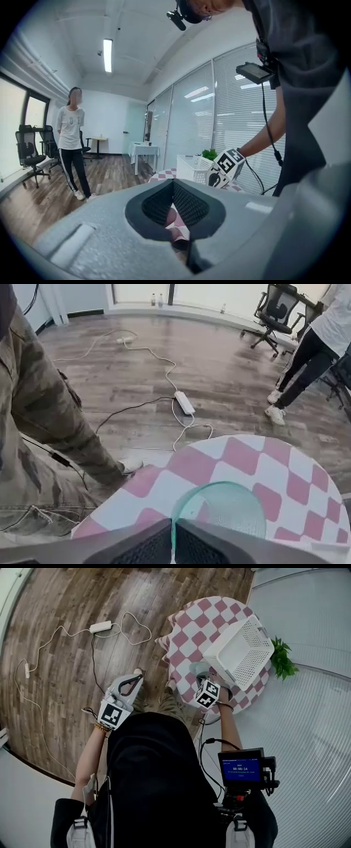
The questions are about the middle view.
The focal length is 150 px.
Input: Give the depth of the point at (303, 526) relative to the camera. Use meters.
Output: 0.235
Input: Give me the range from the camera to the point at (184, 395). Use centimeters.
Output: 129.9
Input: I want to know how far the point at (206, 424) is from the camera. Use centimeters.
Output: 122.9
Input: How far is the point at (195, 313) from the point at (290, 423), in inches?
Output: 84.4
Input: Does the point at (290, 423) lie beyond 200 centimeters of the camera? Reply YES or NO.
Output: NO
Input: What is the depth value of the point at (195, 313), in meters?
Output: 2.186
